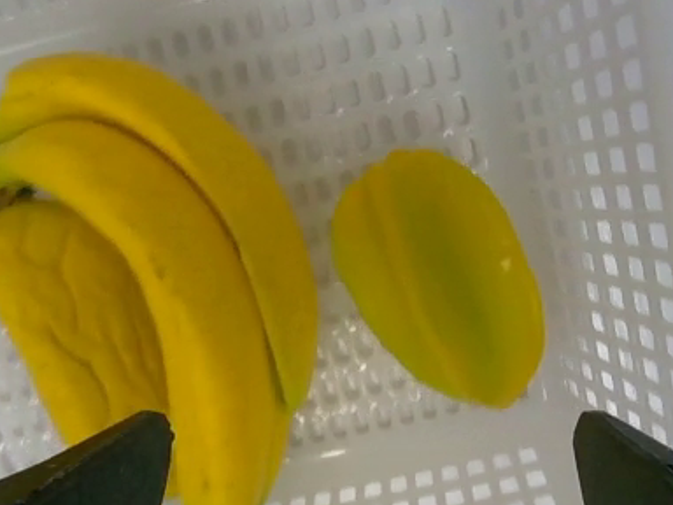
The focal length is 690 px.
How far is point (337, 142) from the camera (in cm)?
25.5
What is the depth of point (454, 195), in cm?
21.5
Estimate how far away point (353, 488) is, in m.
0.271
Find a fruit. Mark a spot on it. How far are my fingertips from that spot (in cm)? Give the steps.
Where the fingertips would meet: at (369, 423), depth ≈ 14.9 cm
Fruit: at (428, 253), depth ≈ 21.3 cm
Forward = object depth - fingertip depth = 21.3 - 14.9 = 6.4 cm
Right of the fingertips ≈ 1.7 cm
Down from the fingertips ≈ -4.4 cm
Distance = √(forward² + right² + down²) = √(6.4² + 1.7² + (-4.4)²) = 8.0 cm
